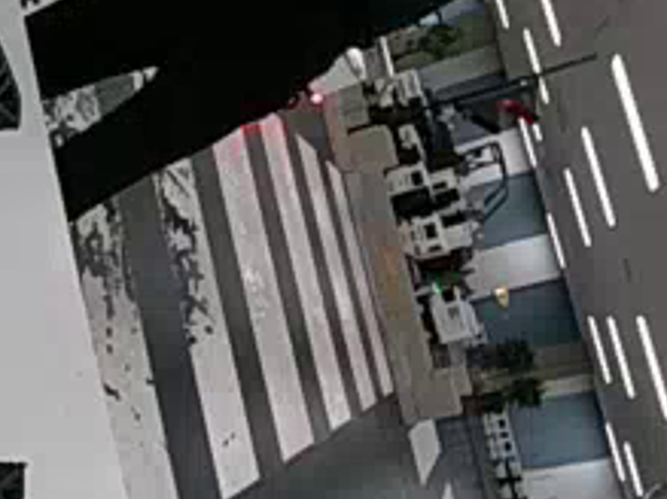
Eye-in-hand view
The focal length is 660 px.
### Depth to the spot at x=363, y=278, please. [metres] Round it. Reply in plain English.
Depth: 6.4m.

### Which is farther away in this picture, the spot at x=430, y=317 or the spot at x=178, y=241? Reply in plain English.
That's the spot at x=430, y=317.

### quick check: the spot at x=275, y=372 or the spot at x=434, y=324 closer to cam? Reply in plain English.
Looks like the spot at x=275, y=372.

### Now find how far the spot at x=635, y=384 is from the spot at x=363, y=278. [metres] Round it. Reply in plain English.
~5.3m

### depth of the spot at x=296, y=369
[metres] Round it. Reply in plain English.
Maybe 3.7m.

### Work out how far the spot at x=434, y=324 is from the spot at x=178, y=241. [metres] Round it. Reply in plain English.
~6.7m

### How far is the spot at x=635, y=384 from where the picture was taken? [metres] Round it. Reply in plain English.
Somewhere near 9.6m.

